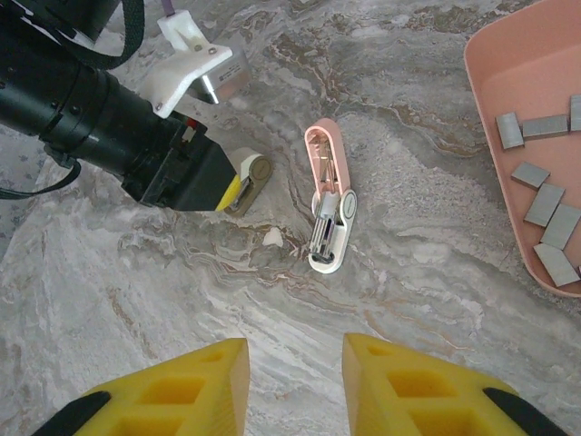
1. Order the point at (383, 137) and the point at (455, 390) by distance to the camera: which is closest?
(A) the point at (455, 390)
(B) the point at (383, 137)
(A)
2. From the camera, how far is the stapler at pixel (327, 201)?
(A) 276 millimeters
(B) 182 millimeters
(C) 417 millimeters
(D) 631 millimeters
(A)
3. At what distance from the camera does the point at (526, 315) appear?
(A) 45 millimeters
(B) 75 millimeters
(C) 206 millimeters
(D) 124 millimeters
(C)
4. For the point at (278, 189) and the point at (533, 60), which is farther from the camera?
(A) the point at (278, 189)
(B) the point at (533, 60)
(A)
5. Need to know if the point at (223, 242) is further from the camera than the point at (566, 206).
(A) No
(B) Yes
(B)
